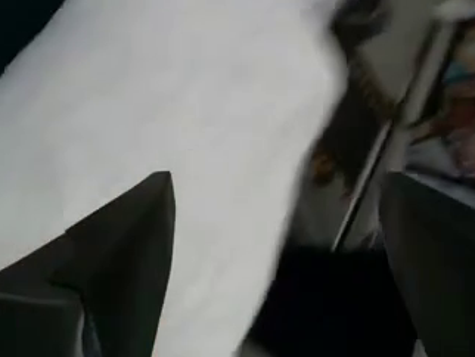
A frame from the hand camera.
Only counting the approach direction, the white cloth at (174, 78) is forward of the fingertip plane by 16.3 centimetres.
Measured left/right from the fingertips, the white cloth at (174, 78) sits 4.3 centimetres to the left.
